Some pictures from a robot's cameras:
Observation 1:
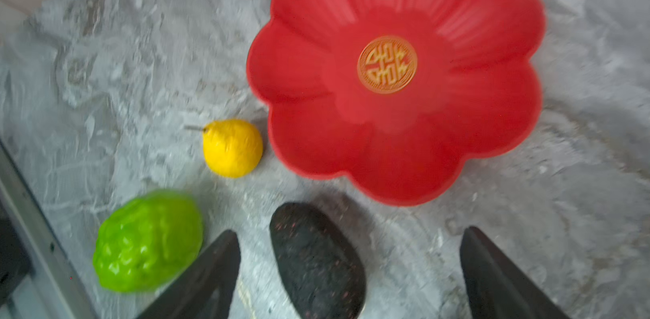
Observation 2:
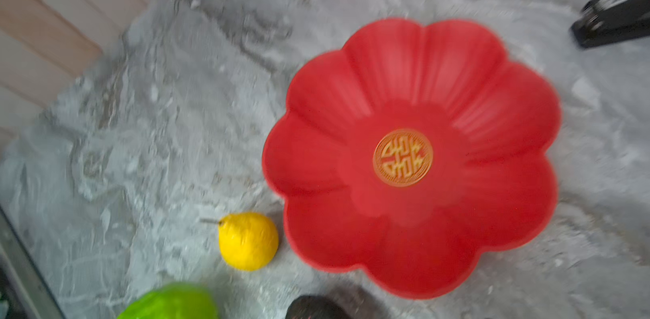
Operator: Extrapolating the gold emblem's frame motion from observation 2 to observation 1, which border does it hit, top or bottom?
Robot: top
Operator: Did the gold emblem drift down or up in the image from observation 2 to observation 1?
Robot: up
